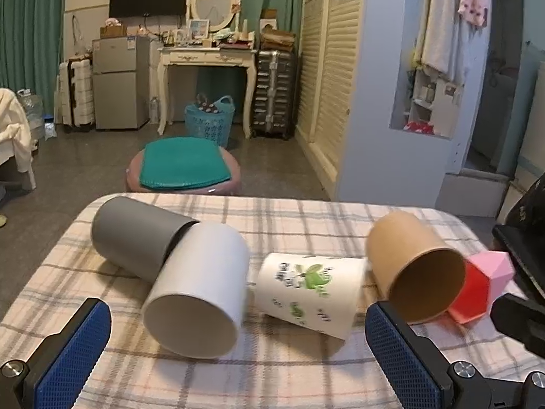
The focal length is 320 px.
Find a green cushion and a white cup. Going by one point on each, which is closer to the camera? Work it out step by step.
Green cushion: pixel (175, 163), depth ≈ 68.1 cm
White cup: pixel (195, 303), depth ≈ 19.6 cm
Compare the depths: 19.6 < 68.1
Closer to the camera: white cup
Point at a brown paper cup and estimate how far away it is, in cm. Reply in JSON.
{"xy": [418, 273], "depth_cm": 29.4}
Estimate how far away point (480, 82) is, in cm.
115.4
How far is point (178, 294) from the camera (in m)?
0.195
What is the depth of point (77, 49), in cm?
249.2
